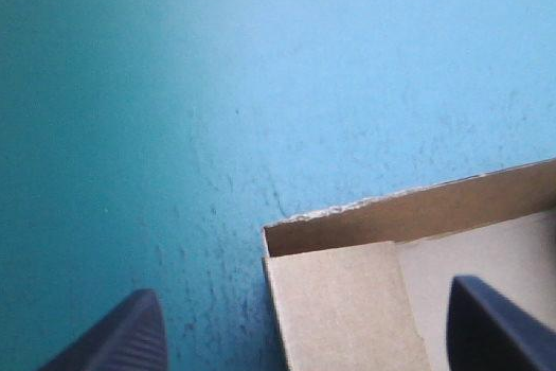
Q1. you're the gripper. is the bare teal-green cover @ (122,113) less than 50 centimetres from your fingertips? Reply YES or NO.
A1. YES

